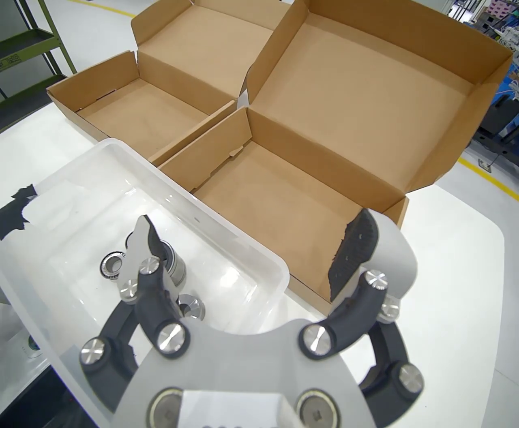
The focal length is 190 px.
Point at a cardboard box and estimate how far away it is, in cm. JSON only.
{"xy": [365, 107], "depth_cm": 29.8}
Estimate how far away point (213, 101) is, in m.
0.40
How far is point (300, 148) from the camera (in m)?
0.35
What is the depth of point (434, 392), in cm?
21.6
